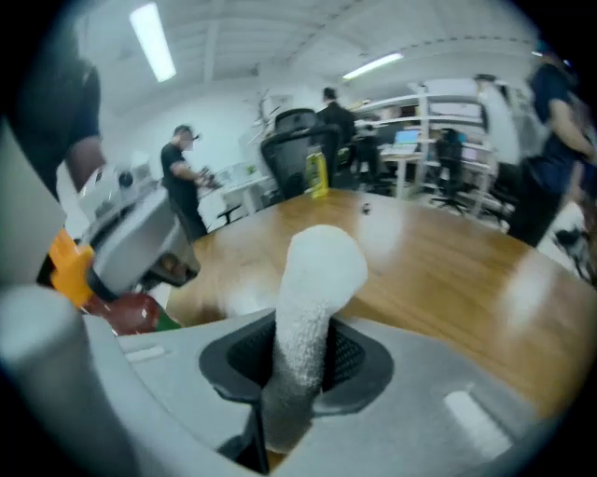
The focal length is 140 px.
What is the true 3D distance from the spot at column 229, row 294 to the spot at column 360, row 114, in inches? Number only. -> 167.9
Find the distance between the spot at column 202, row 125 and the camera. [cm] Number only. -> 168.9
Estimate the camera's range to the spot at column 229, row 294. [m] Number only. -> 0.208
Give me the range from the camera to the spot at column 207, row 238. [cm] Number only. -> 42.6
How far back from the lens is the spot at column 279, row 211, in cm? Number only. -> 47.5
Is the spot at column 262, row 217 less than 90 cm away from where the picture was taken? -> yes
